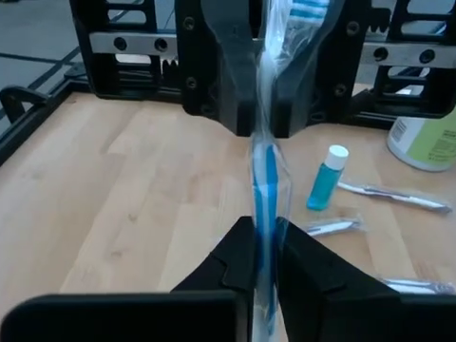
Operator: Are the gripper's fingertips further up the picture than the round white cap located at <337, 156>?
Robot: No.
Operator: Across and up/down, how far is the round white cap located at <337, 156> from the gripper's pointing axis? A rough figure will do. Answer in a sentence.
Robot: The alignment correction needed for the round white cap located at <337, 156> in the gripper's frame is 11 cm to the right and 4 cm down.
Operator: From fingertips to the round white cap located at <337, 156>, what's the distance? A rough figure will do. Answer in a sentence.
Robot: The gap from the gripper tips to the round white cap located at <337, 156> is around 26 cm.
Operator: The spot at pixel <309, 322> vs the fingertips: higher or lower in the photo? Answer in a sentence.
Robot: In the photo, the spot at pixel <309, 322> appears lower than the fingertips.
